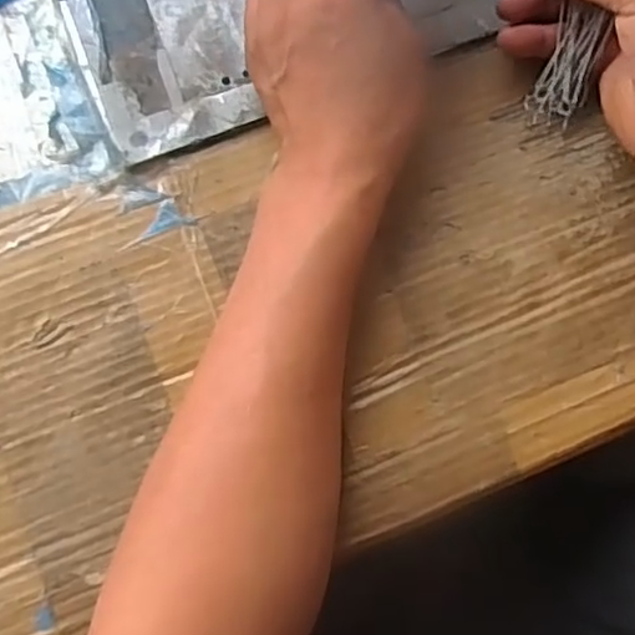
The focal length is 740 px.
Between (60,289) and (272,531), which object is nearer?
(272,531)

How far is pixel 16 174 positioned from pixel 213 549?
0.221 m

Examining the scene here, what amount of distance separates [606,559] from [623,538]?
0.051 ft

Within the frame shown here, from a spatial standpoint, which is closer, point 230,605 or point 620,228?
point 230,605

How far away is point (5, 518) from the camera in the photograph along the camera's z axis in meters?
0.360

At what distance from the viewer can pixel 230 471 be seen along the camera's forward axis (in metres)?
0.305

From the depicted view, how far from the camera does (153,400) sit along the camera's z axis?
1.214ft

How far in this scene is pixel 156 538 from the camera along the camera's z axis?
11.83 inches

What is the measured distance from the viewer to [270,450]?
31.0 centimetres

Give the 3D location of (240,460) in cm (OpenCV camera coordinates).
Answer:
(-3.0, 5.5, 30.6)

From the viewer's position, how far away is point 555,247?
0.381 metres

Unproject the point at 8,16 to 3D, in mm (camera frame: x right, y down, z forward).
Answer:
(-176, -170, 402)

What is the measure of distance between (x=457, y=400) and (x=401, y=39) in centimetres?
17.6

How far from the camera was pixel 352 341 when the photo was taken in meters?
0.371

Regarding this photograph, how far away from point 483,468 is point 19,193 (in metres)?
0.271

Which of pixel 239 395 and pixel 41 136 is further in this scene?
pixel 41 136

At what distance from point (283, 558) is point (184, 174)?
193 millimetres

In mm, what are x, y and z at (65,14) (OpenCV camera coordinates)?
(-140, -168, 393)

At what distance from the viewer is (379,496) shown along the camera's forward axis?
36.4 cm

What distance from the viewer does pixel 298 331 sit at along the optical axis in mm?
319

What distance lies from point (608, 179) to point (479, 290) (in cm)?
9.5
